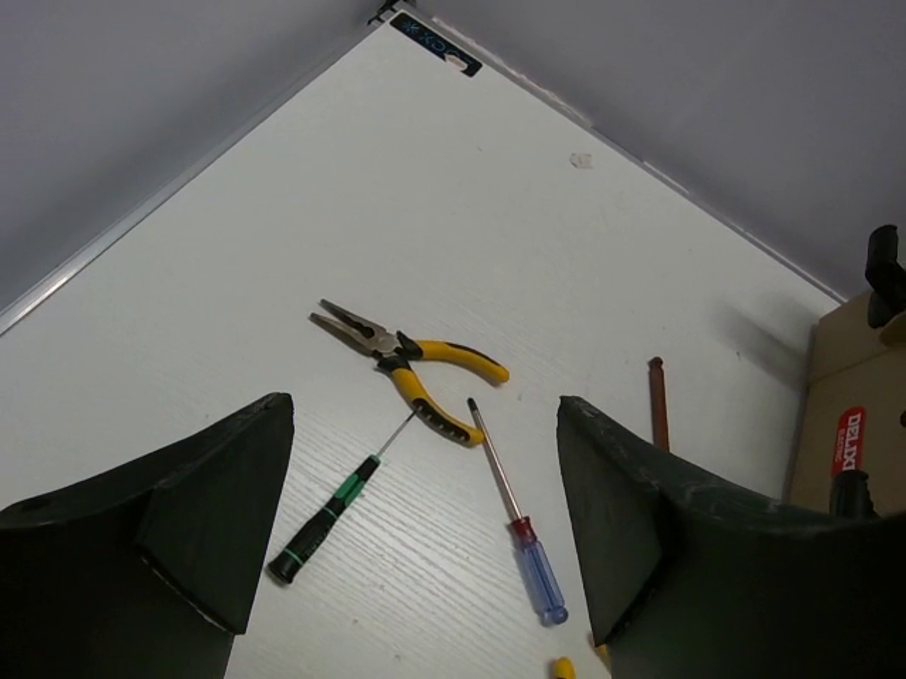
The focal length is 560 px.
> Could you say whether the green-handled screwdriver located at <329, 512> or the blue-handled screwdriver located at <535, 573> is closer to the end effector tips?
The green-handled screwdriver
